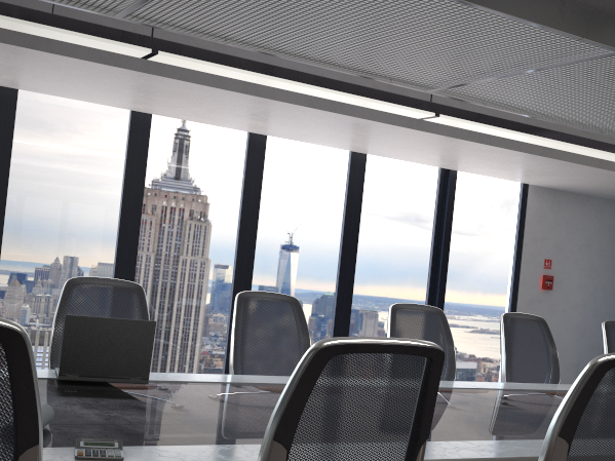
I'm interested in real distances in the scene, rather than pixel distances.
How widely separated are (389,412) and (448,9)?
5.37 ft

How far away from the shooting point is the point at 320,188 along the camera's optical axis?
9270mm

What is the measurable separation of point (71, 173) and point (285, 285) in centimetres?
232

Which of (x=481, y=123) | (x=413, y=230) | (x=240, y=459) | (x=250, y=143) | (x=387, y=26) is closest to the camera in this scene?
(x=240, y=459)

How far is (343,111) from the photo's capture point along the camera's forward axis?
23.4 feet

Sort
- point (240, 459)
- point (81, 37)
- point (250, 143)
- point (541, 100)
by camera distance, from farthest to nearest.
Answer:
point (250, 143), point (81, 37), point (541, 100), point (240, 459)

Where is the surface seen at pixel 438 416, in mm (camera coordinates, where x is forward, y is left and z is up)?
(3808, -557, -789)

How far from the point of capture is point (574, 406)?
8.65 feet

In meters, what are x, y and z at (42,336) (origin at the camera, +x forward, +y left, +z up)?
(8.01, 2.27, -0.91)

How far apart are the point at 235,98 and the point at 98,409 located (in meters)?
4.03

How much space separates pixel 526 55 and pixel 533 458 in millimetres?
1742

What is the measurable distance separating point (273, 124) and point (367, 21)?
14.5 feet

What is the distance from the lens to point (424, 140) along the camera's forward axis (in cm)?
793

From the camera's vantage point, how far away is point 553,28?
336 centimetres

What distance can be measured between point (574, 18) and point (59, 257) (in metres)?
5.72

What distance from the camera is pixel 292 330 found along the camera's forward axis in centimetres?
509

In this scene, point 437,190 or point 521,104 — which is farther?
point 437,190

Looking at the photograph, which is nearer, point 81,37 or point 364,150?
point 81,37

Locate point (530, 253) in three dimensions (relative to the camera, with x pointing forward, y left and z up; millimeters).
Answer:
(10467, -2601, -262)

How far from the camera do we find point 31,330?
7.97 metres

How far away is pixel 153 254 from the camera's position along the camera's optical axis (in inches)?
333

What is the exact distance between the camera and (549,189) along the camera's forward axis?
1059 centimetres

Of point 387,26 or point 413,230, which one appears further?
point 413,230
